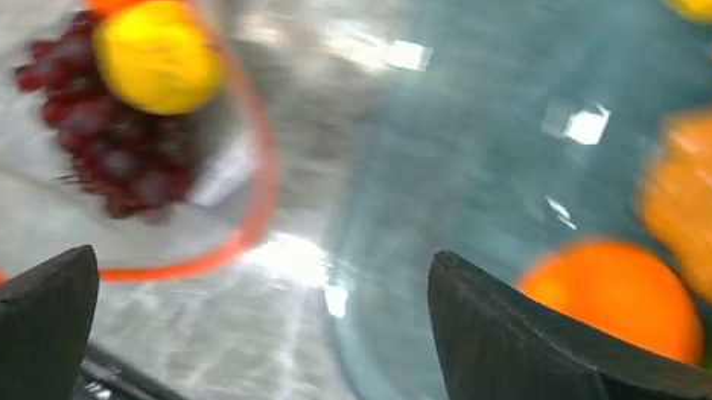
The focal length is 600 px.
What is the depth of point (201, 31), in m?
0.29
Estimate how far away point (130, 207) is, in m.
0.36
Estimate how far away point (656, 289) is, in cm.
24.2
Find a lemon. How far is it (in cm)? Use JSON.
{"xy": [157, 57], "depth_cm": 31.0}
